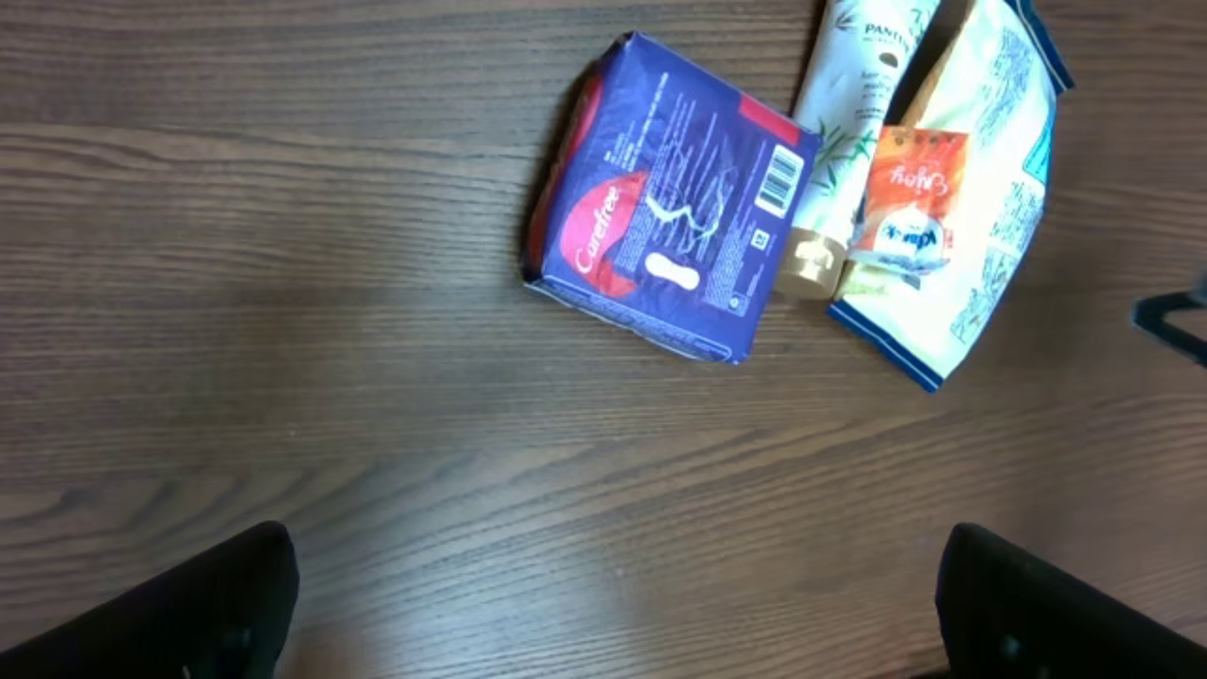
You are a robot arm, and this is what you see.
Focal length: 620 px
The orange-red packet measures 4 centimeters across.
The orange-red packet sits 32 centimeters from the camera.
At full length, the orange-red packet measures close to 8 centimeters.
